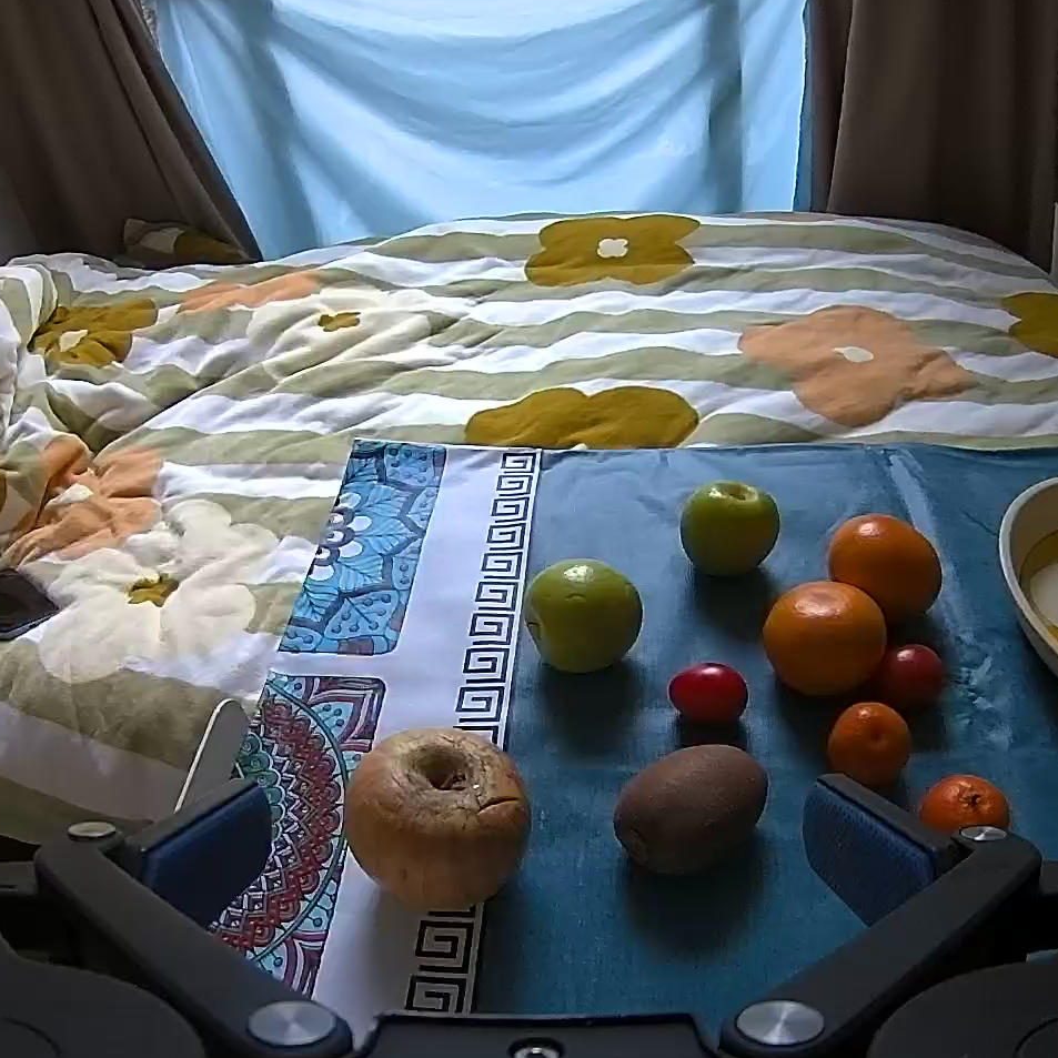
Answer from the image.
> I'm curious how wide the wrinkled brown apple at (x=436, y=815) is.
A: 14.1 cm
B: 6.8 cm
C: 3.2 cm
D: 29.5 cm
B
> Ranking the small red tomato at (x=706, y=692) and the dark phone at (x=9, y=602) by distance from the camera, which comes out farther?
A: the small red tomato
B: the dark phone
B
> Quick one: the kiwi at (x=692, y=806) or the flowered duvet at (x=439, y=349), which is farther out from the camera?
A: the flowered duvet
B: the kiwi
A
